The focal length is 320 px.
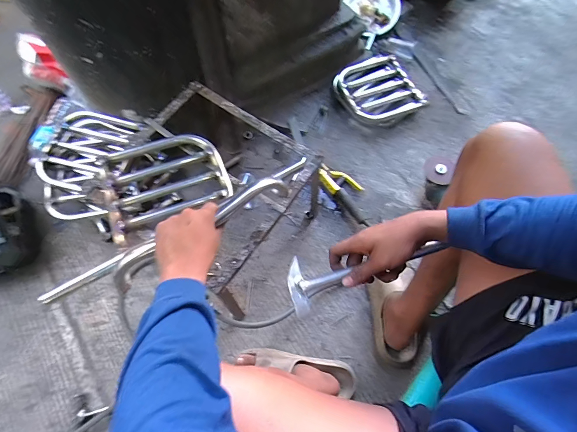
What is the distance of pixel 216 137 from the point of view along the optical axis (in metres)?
1.061

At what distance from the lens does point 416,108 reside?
3.481ft

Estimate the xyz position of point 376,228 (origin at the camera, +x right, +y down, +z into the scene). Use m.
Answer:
(0.128, 0.019, 0.469)

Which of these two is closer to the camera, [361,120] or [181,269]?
[181,269]

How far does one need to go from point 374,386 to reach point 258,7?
1.040m

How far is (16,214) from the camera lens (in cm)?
89.6

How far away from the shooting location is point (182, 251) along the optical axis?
430 mm

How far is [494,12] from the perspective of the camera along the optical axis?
133.2 centimetres

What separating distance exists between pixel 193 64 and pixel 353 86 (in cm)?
52.8

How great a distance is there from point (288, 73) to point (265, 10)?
20.0cm

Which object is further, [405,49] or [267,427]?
[405,49]

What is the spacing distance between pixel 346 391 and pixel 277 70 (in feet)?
3.104

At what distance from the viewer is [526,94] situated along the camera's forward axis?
1.185 meters

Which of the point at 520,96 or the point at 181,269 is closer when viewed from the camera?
the point at 181,269

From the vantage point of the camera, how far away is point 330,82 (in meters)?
1.135

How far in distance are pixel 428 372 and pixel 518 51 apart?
1289mm

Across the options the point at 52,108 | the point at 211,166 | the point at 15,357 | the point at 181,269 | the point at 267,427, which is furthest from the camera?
the point at 52,108

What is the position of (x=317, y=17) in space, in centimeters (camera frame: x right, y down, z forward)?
(9.1, -61.0, 100.9)

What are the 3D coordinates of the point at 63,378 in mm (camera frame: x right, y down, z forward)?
(-560, 405, 805)

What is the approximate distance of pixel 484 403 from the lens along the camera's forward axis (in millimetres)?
290

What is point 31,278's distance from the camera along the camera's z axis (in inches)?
35.32

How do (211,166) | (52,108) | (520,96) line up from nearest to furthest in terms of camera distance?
1. (211,166)
2. (52,108)
3. (520,96)

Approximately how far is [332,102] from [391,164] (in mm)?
304
